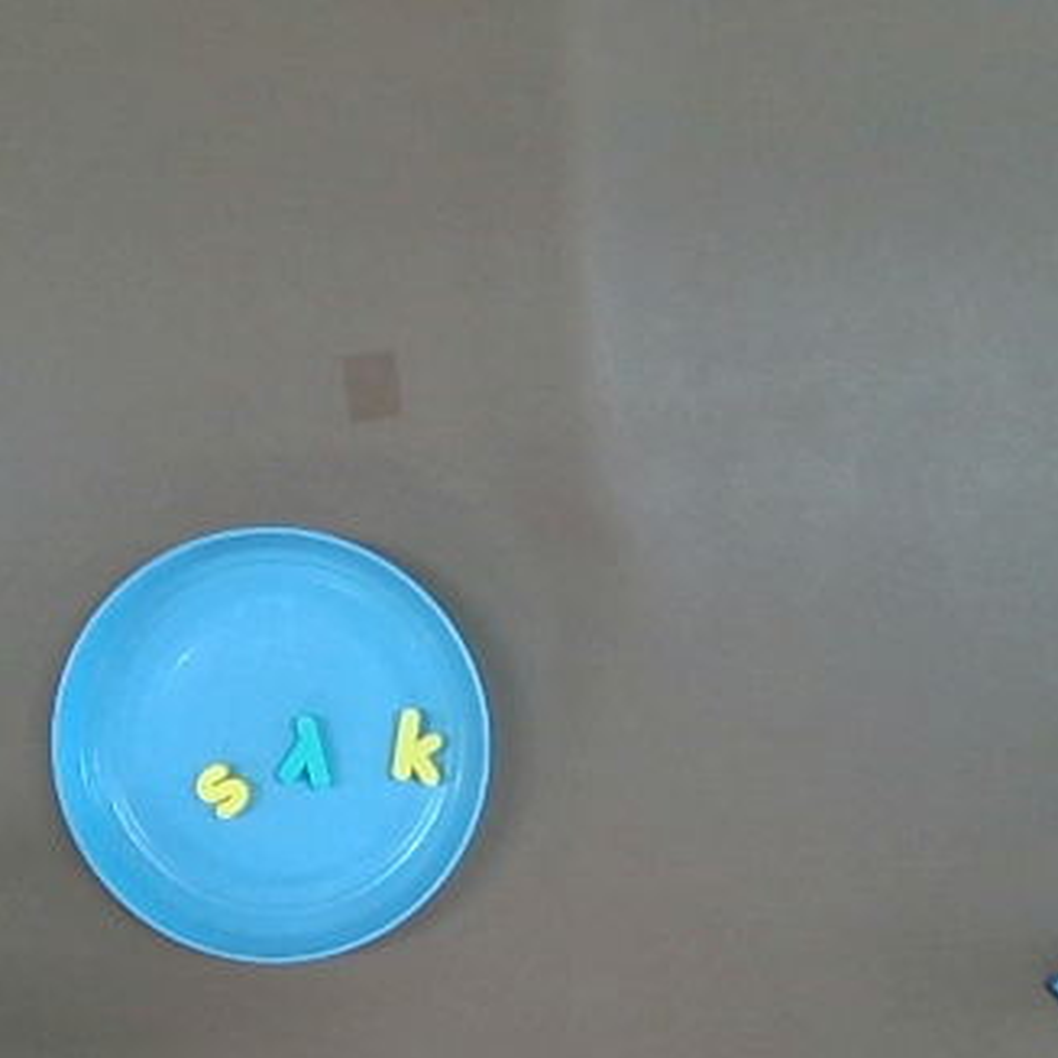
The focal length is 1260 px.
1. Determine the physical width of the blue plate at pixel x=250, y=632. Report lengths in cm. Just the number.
19.8
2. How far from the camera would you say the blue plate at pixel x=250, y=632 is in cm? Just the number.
57.8
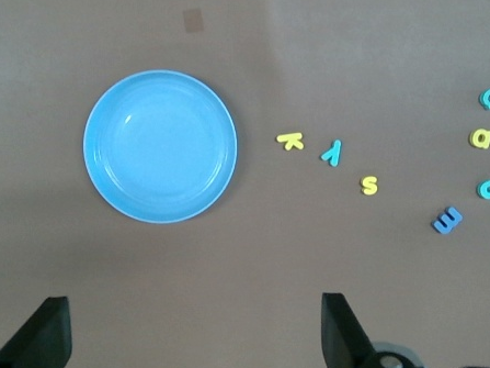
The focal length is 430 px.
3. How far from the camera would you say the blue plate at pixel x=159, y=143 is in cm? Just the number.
56.5
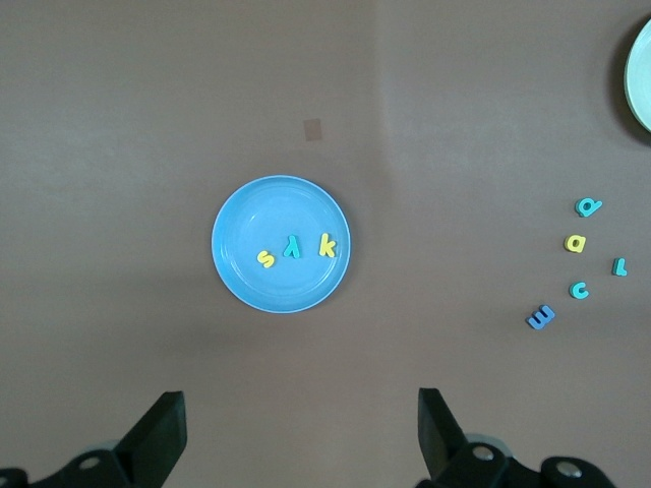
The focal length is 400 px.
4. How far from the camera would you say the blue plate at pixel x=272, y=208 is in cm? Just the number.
57.2
